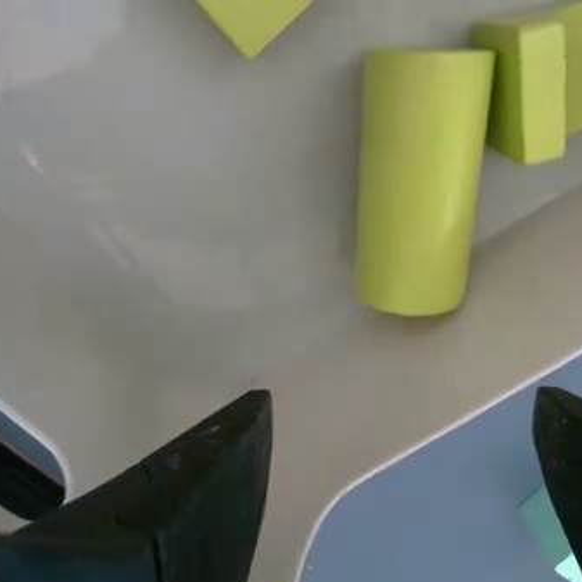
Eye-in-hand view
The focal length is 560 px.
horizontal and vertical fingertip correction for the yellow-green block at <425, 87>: right by 0.2 inches, up by 2.4 inches
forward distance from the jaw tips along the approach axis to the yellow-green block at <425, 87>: 1.2 inches
